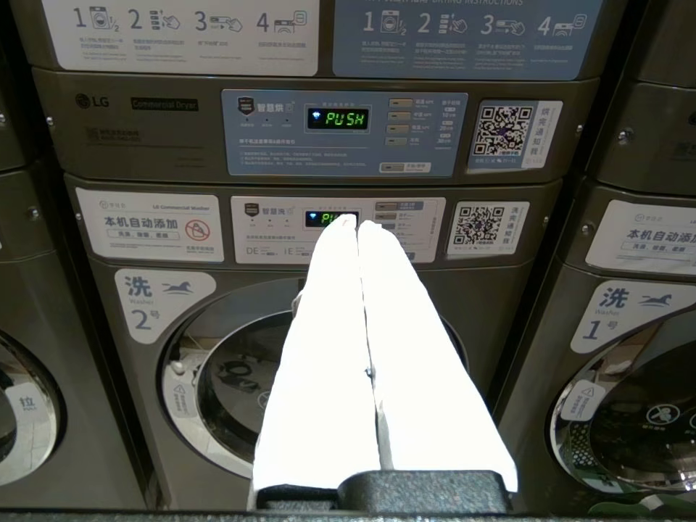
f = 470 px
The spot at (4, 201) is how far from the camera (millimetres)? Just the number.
602
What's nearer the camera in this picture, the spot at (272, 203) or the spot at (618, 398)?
spot at (272, 203)
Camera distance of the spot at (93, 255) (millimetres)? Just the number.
653
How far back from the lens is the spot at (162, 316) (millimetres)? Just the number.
713
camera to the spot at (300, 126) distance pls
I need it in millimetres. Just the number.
555
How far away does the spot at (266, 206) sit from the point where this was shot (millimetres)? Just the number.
612
